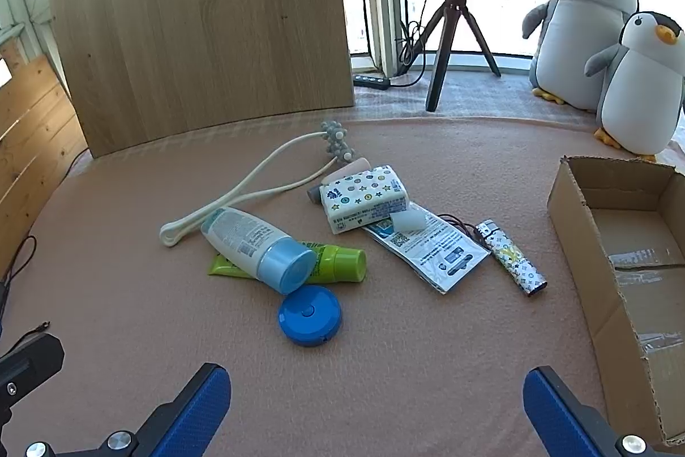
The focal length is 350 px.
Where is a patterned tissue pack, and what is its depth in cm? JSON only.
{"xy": [365, 197], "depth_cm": 31.1}
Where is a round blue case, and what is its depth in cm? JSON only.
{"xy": [310, 315], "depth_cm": 26.5}
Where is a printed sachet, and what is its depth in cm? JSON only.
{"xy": [431, 250], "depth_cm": 29.4}
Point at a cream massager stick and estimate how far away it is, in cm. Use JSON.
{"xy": [193, 221], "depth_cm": 33.9}
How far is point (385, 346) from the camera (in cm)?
25.9
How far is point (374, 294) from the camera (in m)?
0.29
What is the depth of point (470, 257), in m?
0.29
